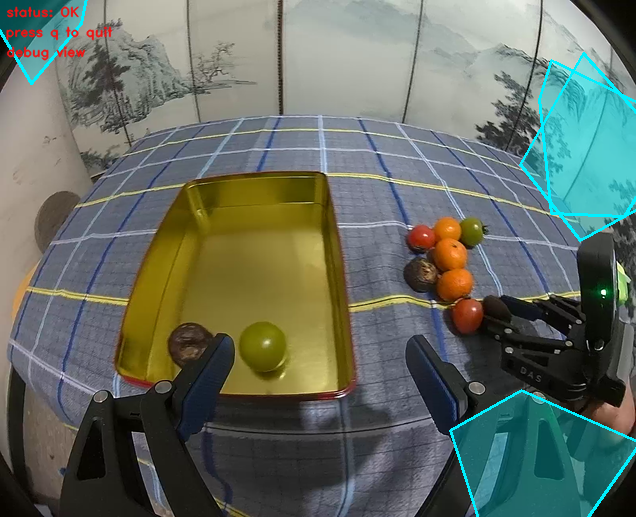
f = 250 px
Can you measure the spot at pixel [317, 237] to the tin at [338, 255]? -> Roughly 7.0 cm
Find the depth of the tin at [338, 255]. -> Roughly 20.4 cm
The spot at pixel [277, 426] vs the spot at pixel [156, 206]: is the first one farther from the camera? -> No
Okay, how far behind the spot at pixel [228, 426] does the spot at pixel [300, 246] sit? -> Roughly 11.5 cm
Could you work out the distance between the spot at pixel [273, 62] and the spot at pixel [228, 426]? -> Roughly 101.3 cm
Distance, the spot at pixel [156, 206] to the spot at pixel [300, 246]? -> Roughly 24.1 cm
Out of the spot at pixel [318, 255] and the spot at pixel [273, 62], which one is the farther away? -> The spot at pixel [273, 62]
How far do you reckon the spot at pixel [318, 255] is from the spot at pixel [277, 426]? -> Roughly 16.8 cm
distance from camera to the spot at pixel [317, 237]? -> Roughly 26.8 cm
